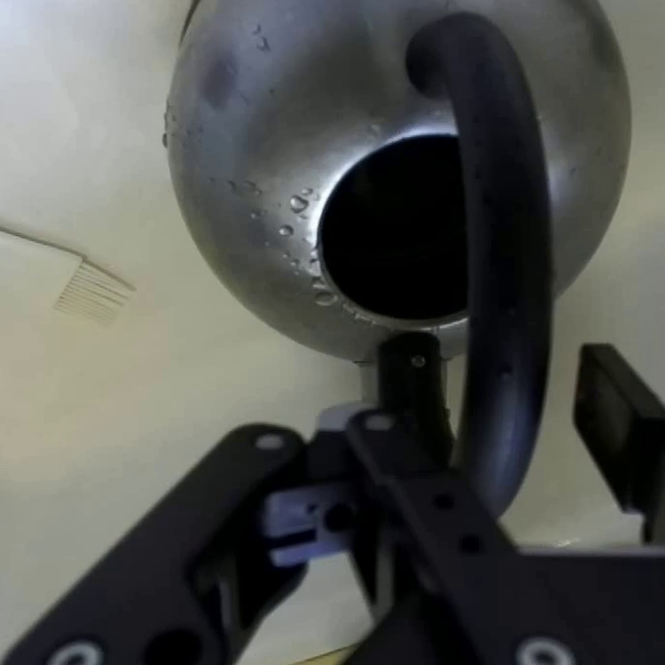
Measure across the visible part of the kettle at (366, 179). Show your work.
Actual size ≈ 17.0 cm
Opposite edges: (166, 112), (590, 256)
Size in the image = √((590 − 166)² + (256 − 112)²) = 448 px
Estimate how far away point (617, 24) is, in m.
0.33
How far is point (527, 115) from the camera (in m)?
0.16
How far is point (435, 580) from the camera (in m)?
0.08
